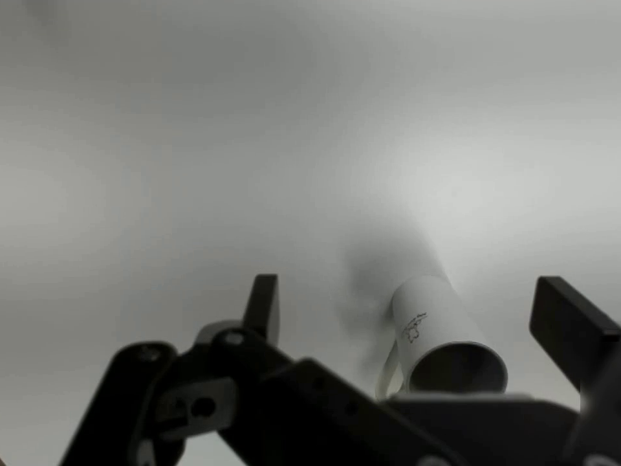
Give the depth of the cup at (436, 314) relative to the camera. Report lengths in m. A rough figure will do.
The cup at (436, 314) sits about 0.41 meters away.
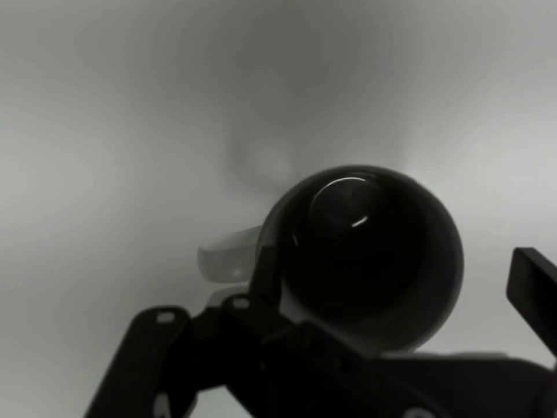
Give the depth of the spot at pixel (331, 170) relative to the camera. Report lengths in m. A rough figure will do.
The spot at pixel (331, 170) sits about 0.28 meters away.
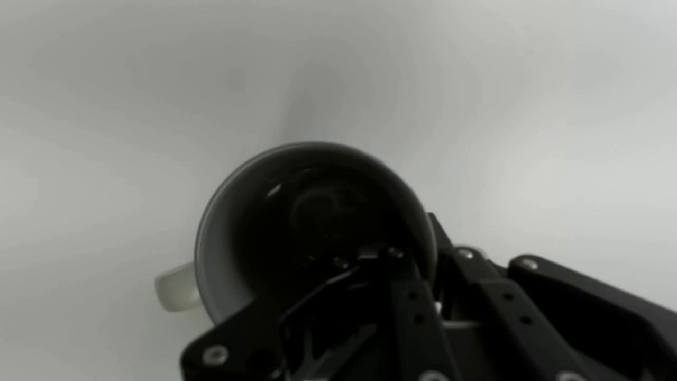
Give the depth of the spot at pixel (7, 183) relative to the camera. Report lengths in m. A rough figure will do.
The spot at pixel (7, 183) sits about 0.27 meters away.
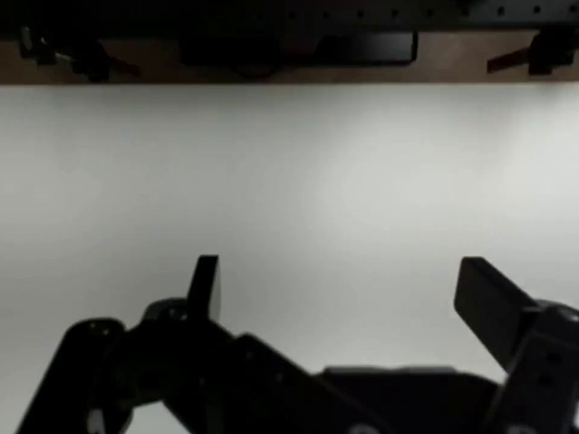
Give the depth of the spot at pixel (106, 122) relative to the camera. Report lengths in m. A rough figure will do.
The spot at pixel (106, 122) sits about 0.49 meters away.
